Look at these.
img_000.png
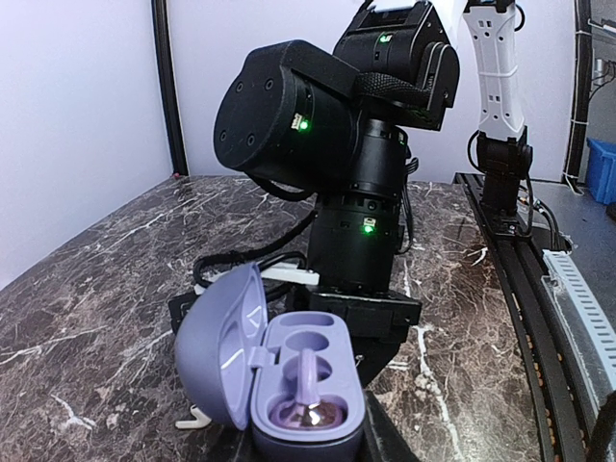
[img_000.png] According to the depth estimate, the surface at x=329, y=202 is 19 cm from the camera.
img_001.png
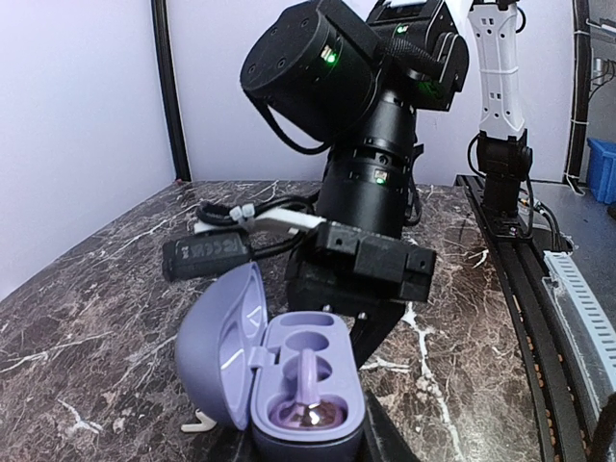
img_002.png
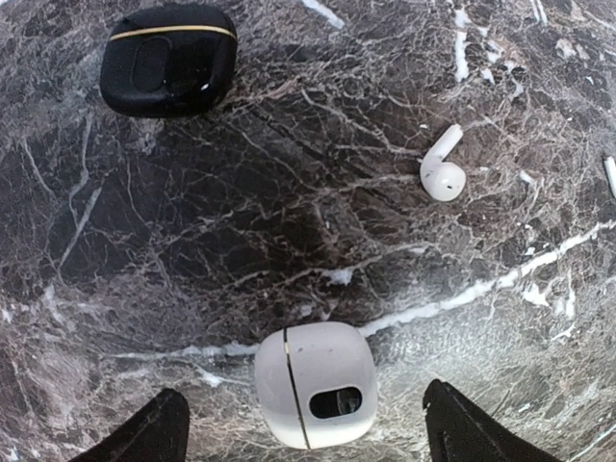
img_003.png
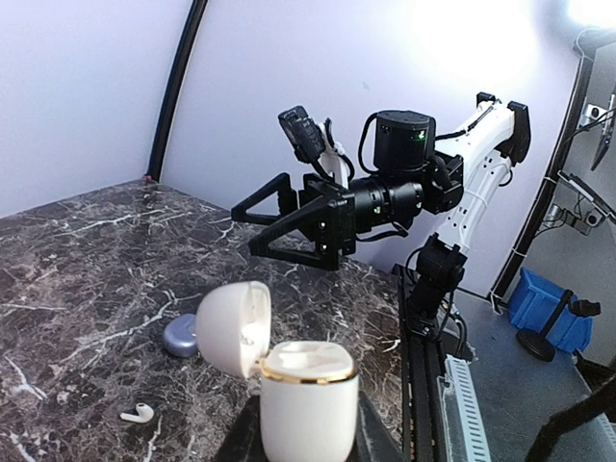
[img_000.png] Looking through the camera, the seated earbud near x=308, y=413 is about 6 cm away.
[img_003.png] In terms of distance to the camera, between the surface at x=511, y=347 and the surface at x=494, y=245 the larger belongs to the surface at x=494, y=245.
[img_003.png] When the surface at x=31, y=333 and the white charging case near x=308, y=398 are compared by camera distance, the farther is the surface at x=31, y=333.
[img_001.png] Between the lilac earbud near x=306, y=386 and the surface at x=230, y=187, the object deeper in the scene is the surface at x=230, y=187.
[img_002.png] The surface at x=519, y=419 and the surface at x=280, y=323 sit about 15 cm from each other.
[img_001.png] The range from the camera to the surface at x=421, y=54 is 17 cm.
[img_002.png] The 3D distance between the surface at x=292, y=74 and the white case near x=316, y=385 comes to 11 cm.
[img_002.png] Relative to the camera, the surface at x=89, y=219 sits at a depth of 12 cm.
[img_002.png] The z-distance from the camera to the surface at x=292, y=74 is 12 cm.
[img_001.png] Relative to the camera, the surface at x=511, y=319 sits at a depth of 29 cm.
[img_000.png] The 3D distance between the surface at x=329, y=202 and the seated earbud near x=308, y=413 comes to 14 cm.
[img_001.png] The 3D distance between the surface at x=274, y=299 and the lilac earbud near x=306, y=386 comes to 30 cm.
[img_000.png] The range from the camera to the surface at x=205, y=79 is 76 cm.
